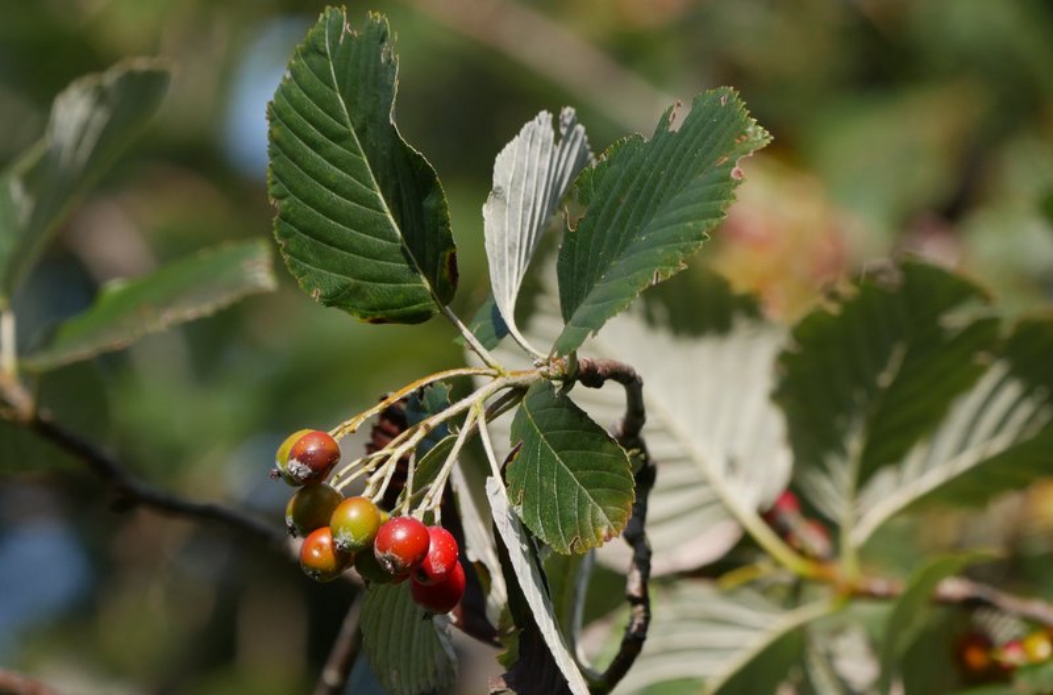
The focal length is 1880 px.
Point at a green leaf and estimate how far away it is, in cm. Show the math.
Position in the image: (354, 182)
Edges: (323, 13), (391, 321)
Span in the image = sqrt((391 - 323)**2 + (321 - 13)**2) = 315 px
Actual span ~ 7.0 cm
Distance = focal length * actual span / span in the image = 1880 * 7.0 / 315 = 41.8 cm
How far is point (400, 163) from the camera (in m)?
0.411
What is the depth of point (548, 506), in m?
0.390
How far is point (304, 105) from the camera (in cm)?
41.9
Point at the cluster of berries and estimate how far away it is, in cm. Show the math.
Position in the image: (362, 531)
Edges: (275, 463), (458, 602)
Span in the image = sqrt((458 - 275)**2 + (602 - 463)**2) = 230 px
Actual span ~ 4.6 cm
Distance = focal length * actual span / span in the image = 1880 * 4.6 / 230 = 37.6 cm
